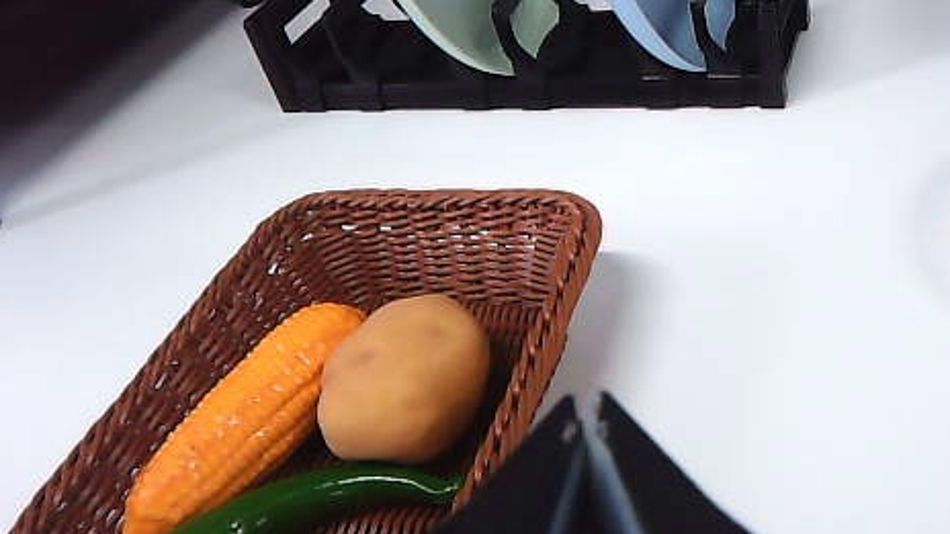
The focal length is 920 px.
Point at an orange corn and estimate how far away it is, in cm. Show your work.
Location: (246, 416)
Opposite edges: (209, 393), (279, 465)
Size in pixels = sqrt((279 - 209)**2 + (465 - 393)**2) = 100 px
Physical size ~ 4.4 cm
Distance = focal length * physical size / size in pixels = 920 * 4.4 / 100 = 40.5 cm
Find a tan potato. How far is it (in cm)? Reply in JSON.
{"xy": [404, 377], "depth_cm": 38.0}
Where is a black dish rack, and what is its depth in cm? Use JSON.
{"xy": [613, 76], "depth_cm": 63.9}
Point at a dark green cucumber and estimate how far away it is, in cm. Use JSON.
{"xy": [254, 530], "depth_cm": 36.5}
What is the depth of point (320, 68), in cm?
72.7
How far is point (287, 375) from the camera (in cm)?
40.9
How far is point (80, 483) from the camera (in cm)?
38.3
